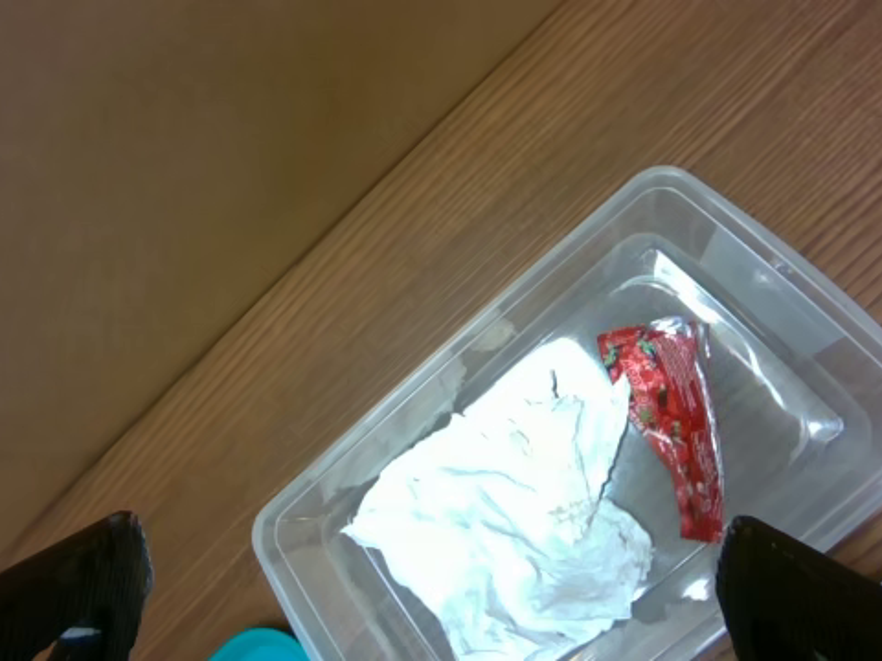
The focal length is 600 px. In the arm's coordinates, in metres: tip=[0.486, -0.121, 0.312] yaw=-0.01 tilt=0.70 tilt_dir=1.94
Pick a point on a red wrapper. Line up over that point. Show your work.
Red wrapper: pixel (658, 351)
Going straight down, the gripper lands at: (572, 482)
Error right in the image ~ 0.055 m
Error up in the image ~ 0.081 m
Image right, in the arm's axes = (cos(yaw), sin(yaw)) = (cos(-0.01), sin(-0.01)) = (1.000, -0.010)
Image up, in the arm's axes = (-sin(yaw), cos(yaw)) = (0.010, 1.000)
Move = error right * image right + error up * image up = 0.055 * (1.000, -0.010) + 0.081 * (0.010, 1.000) = (0.056, 0.080) m
New position = tip + move = (0.486, -0.121) + (0.056, 0.080) = (0.542, -0.041) m
Distance to move = sqrt(0.056**2 + 0.080**2) = 0.098 m
Lined up already (within 0.02 m)? 0.098 >= 0.02, so no
